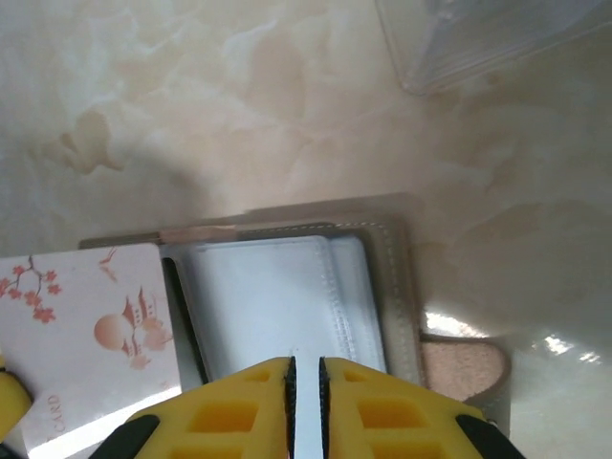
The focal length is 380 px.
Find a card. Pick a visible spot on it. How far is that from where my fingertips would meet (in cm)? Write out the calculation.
Where the fingertips would meet: at (308, 375), depth ≈ 9.3 cm
Card: at (88, 341), depth ≈ 12.4 cm
Forward = object depth − fingertip depth = 12.4 − 9.3 = 3.1 cm
Right of the fingertips ≈ -7.3 cm
Down from the fingertips ≈ 0.1 cm
Total distance = √(forward² + right² + down²) = √(3.1² + (-7.3)² + 0.1²) = 7.9 cm
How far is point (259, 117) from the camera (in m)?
0.120
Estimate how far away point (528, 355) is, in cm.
9.8
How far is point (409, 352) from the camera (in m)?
0.110
